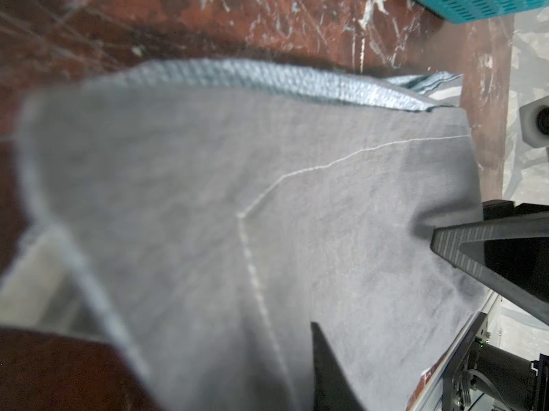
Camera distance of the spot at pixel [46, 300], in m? Roughly 0.06 metres.
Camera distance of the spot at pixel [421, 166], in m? Roughly 0.17 metres.
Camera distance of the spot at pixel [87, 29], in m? Roughly 0.07 metres.
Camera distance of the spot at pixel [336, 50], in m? Roughly 0.13 metres.
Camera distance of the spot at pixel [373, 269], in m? Roughly 0.13 metres.
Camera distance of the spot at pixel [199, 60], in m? Roughly 0.08 metres.
